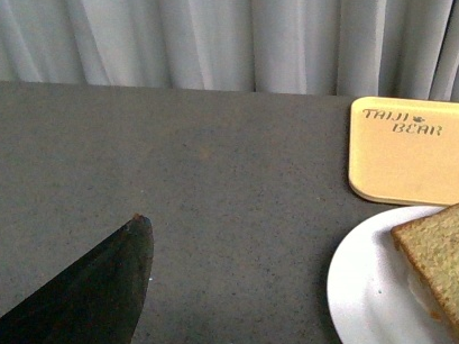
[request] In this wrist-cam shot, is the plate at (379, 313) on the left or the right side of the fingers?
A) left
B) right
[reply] B) right
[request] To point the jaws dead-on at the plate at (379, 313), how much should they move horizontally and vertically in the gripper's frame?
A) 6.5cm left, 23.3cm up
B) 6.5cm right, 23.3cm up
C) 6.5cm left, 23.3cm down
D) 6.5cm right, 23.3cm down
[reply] D) 6.5cm right, 23.3cm down
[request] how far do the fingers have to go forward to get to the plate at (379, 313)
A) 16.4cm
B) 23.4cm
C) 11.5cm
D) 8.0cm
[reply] A) 16.4cm
